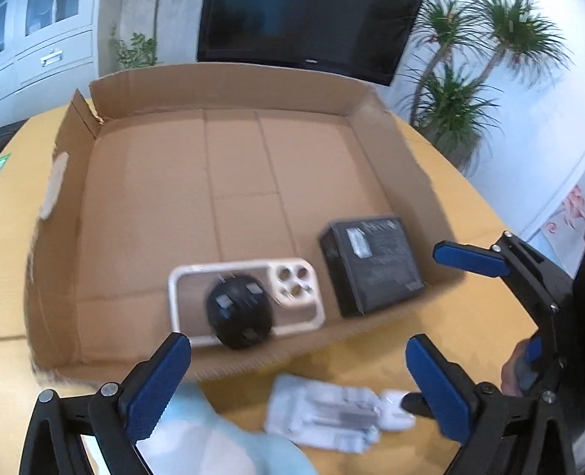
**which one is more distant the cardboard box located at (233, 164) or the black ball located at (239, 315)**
the cardboard box

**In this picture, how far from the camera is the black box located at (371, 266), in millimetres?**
262 millimetres

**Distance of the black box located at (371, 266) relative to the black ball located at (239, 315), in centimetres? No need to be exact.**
15 centimetres

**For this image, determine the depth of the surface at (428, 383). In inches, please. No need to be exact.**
3 inches

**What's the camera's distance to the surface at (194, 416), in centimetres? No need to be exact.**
14 centimetres

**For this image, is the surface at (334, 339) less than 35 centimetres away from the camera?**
yes

